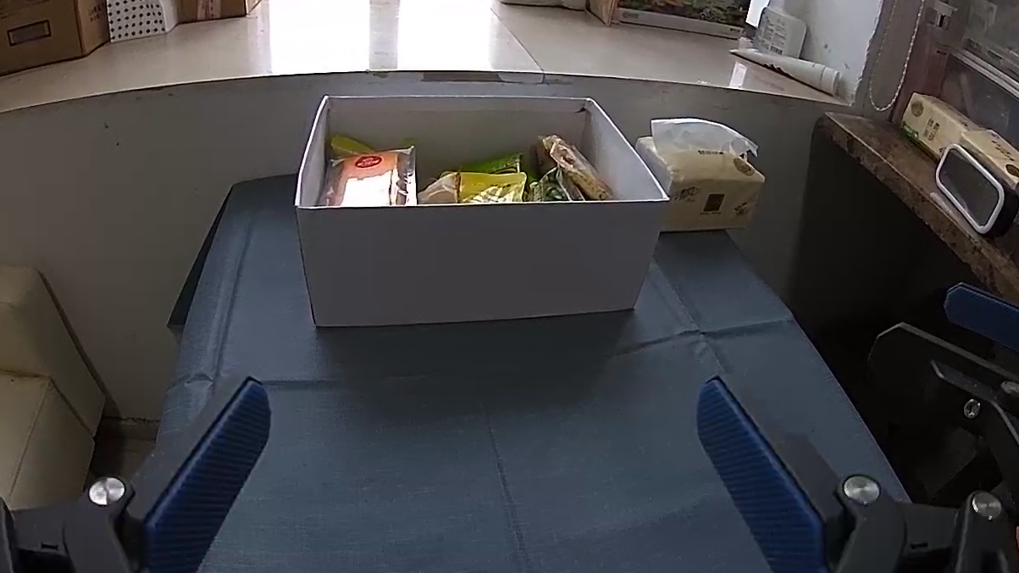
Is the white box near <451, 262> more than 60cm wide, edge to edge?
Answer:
No
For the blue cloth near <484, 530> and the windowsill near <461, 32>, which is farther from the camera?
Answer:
The windowsill
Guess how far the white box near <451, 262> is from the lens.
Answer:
About 39.3cm
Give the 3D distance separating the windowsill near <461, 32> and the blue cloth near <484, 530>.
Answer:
About 62.3cm
